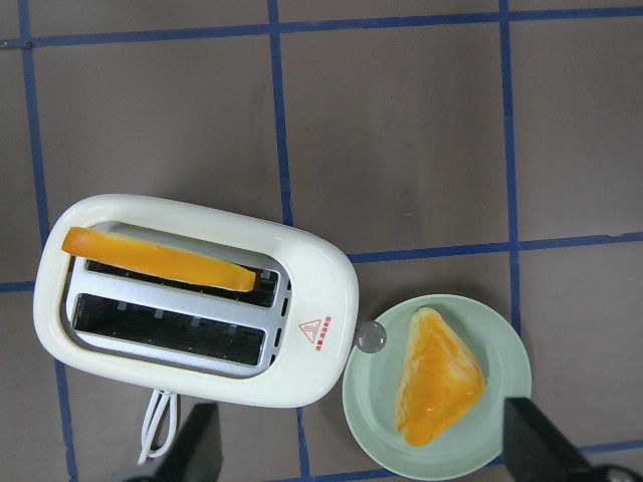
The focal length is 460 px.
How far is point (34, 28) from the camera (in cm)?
45.5
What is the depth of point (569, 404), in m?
0.517
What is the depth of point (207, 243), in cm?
32.3
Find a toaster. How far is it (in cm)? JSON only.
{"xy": [268, 345], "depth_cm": 32.9}
